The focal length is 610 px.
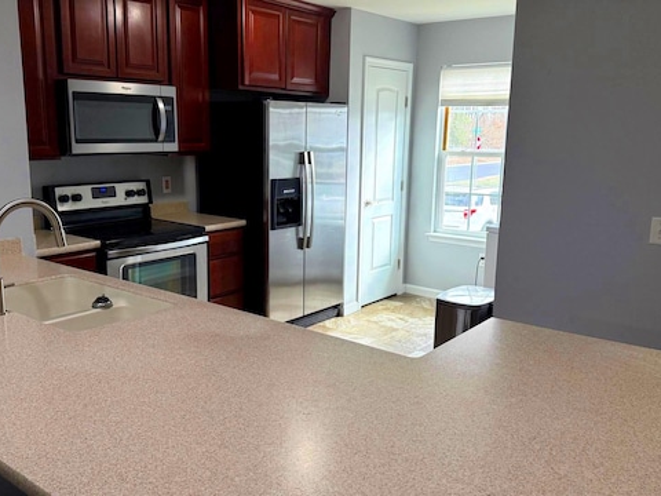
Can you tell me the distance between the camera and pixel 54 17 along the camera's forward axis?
3018 mm

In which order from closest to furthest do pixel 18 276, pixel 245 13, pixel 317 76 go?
pixel 18 276 < pixel 245 13 < pixel 317 76

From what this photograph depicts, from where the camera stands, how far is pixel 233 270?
397cm

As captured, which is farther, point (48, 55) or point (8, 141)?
point (48, 55)

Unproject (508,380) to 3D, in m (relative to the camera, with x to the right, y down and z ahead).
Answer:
(0.38, 0.28, 1.31)

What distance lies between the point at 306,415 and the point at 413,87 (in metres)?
4.41

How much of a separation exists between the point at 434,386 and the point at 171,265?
2.48 metres

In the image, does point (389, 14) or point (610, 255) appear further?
point (389, 14)

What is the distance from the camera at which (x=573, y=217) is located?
8.51 feet

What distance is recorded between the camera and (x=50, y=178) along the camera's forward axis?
3.45 metres

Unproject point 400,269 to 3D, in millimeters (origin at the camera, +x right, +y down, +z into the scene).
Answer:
(619, 190, 5431)

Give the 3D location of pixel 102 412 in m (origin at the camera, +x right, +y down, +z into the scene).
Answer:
(-0.42, 0.31, 1.11)

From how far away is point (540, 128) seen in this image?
8.59ft

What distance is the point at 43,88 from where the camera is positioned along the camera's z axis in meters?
3.03

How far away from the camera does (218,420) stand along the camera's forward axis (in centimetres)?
109

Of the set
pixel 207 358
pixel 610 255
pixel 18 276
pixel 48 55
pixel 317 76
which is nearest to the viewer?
pixel 207 358

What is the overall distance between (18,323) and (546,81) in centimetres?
218

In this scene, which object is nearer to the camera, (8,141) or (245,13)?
(8,141)

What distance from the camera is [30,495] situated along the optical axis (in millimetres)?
903

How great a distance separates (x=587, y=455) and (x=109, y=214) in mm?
3291

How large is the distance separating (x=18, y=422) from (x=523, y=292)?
2.23 metres

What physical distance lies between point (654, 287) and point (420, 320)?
2.38 metres

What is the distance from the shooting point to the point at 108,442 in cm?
101
